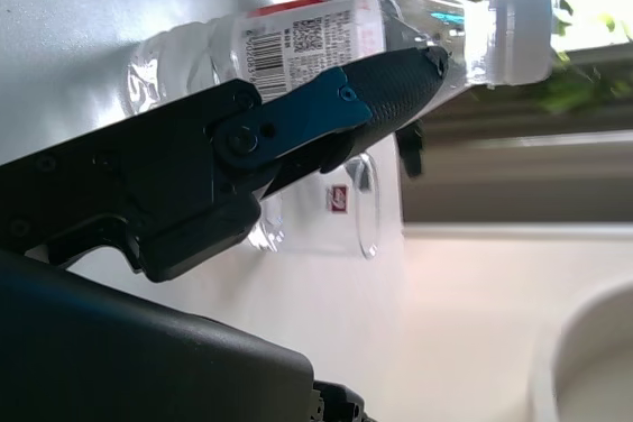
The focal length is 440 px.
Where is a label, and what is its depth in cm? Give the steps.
Position in the image: (290, 42)
Edge pixels: (240, 65), (379, 4)
Size in pixels = √((379 − 240)² + (65 − 4)²) = 152 px
Physical size ≈ 5.5 cm
Distance = focal length × physical size / size in pixels = 440 × 5.5 / 152 = 15.9 cm
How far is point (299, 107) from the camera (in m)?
0.088
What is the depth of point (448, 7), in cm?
15.4
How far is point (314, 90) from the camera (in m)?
0.090
